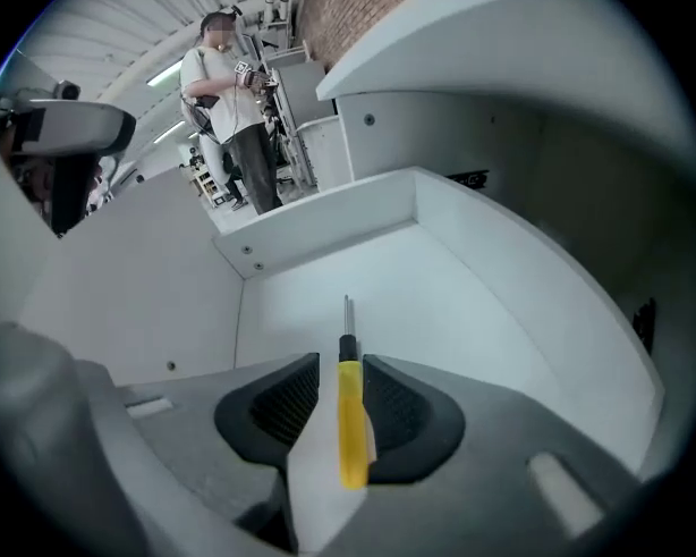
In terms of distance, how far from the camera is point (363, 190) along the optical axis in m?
0.213

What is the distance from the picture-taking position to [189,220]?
5.91 inches

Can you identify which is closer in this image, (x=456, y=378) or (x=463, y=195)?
(x=456, y=378)

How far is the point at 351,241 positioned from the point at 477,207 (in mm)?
170

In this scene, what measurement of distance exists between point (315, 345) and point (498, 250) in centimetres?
20.5

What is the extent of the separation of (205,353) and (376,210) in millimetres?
274

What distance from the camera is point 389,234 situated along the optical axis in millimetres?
253

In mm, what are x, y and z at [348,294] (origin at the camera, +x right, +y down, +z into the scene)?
(1, 19, 203)

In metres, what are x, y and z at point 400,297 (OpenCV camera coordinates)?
(0.059, 0.022, 0.188)

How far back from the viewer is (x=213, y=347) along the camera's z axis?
0.467 feet

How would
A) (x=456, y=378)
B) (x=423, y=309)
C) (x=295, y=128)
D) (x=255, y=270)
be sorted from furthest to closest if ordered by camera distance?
(x=295, y=128) → (x=255, y=270) → (x=423, y=309) → (x=456, y=378)

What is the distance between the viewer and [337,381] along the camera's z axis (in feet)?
0.479

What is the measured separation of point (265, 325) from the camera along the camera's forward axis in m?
0.195

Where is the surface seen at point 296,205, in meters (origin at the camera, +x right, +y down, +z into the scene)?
(-0.065, -0.092, 0.201)

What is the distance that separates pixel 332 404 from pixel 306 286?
0.461 ft

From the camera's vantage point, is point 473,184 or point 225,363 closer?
point 225,363

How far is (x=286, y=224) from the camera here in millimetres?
213

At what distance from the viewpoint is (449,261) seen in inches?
7.89

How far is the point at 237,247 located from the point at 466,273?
29.9 cm

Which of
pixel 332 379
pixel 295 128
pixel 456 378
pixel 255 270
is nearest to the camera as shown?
pixel 456 378

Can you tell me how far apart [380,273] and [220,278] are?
0.207 meters

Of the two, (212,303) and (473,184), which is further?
(473,184)

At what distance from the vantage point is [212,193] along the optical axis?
2.615 metres
